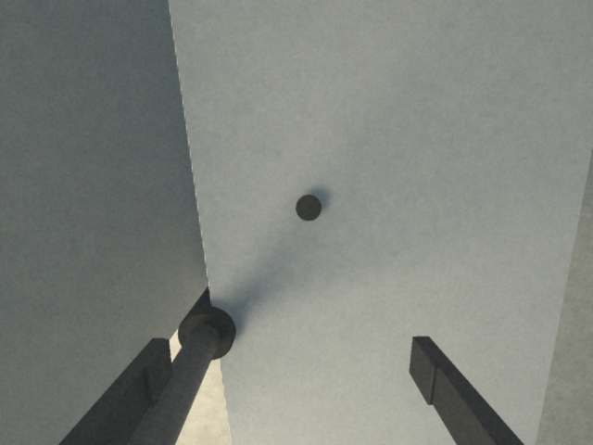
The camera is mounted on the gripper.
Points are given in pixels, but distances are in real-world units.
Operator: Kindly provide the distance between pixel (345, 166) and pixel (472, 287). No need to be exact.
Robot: Approximately 28 cm.
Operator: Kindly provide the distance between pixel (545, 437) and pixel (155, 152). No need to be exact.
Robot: Approximately 259 cm.
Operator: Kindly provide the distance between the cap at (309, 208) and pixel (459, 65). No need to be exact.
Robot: Approximately 27 cm.
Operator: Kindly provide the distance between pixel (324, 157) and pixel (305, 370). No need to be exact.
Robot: Approximately 36 cm.
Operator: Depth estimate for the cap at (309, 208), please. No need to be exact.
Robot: Approximately 37 cm.
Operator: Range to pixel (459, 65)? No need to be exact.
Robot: Approximately 34 cm.
